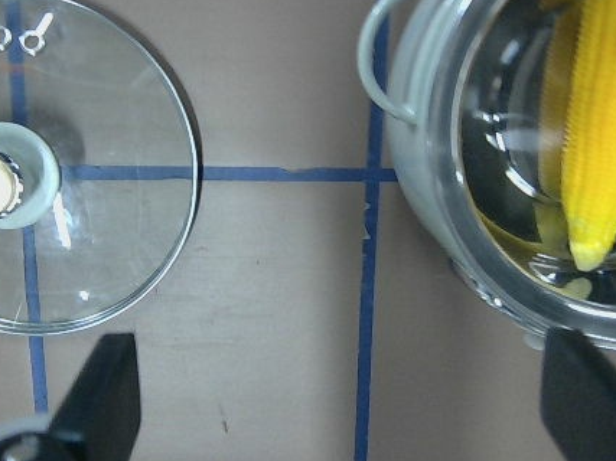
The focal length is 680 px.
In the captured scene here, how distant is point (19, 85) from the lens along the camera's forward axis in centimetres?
43.7

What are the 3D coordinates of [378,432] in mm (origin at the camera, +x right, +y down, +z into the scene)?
(52, 150, 512)

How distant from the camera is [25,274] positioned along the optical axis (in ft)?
1.557

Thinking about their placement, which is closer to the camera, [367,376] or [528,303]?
[528,303]

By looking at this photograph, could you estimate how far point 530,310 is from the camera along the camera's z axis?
342 mm

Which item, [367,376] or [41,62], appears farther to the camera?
[367,376]

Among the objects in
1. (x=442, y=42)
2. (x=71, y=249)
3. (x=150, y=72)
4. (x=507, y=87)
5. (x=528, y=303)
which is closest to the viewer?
(x=442, y=42)

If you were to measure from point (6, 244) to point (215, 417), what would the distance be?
196 mm

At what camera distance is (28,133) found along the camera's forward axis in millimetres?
428

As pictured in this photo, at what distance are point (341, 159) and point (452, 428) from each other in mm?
220

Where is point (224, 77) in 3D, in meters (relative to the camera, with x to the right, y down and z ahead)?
(-0.055, -0.101, 0.436)

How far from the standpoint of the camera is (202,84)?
43.7 cm

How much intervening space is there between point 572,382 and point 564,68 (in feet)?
0.998

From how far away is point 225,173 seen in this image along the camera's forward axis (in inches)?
17.91

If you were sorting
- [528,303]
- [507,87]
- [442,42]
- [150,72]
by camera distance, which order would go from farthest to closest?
[150,72] → [507,87] → [528,303] → [442,42]

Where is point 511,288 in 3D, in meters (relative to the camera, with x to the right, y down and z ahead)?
(0.100, 0.028, 0.337)

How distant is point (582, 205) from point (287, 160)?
0.605 feet

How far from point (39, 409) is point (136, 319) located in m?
0.105

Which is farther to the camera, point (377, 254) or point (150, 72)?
point (377, 254)

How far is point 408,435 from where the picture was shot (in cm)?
51.3

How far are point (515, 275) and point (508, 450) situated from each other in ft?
0.776

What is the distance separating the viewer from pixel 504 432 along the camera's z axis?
0.513m

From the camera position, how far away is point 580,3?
0.370 m
